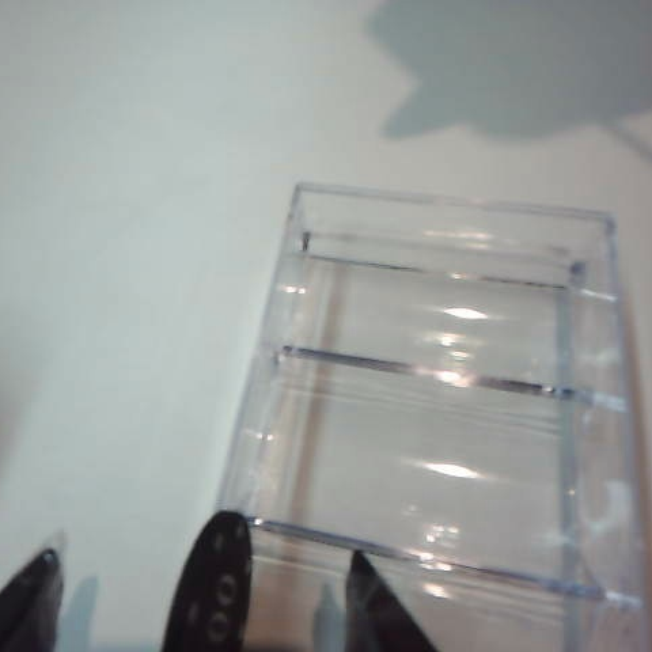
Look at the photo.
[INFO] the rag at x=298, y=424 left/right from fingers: no rag in this image
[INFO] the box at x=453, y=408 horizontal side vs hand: right
